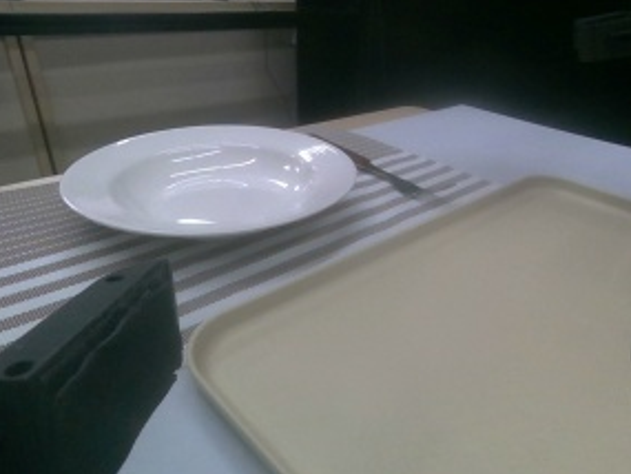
Which of the spot at pixel (x=116, y=156) or the spot at pixel (x=503, y=242) is the shorter distance from the camera? Use a full sentence. -> Between the spot at pixel (x=116, y=156) and the spot at pixel (x=503, y=242), the one closer to the camera is the spot at pixel (x=503, y=242).
How far from the camera would you say the spot at pixel (x=156, y=114) is? No need to be exact. Use a full sentence. -> The range from the camera to the spot at pixel (x=156, y=114) is 1.59 m.
how far away is the spot at pixel (x=191, y=16) from the camera in this shot
No need to be exact. Use a full sentence. -> The distance between the lens and the spot at pixel (x=191, y=16) is 1.16 m.
What's the range from the camera to the spot at pixel (x=375, y=322)? No need to be exact. Use a full sentence. -> From the viewpoint of this photo, the spot at pixel (x=375, y=322) is 0.26 m away.
depth check: the spot at pixel (x=253, y=322) beyond the spot at pixel (x=324, y=151)? -> No.
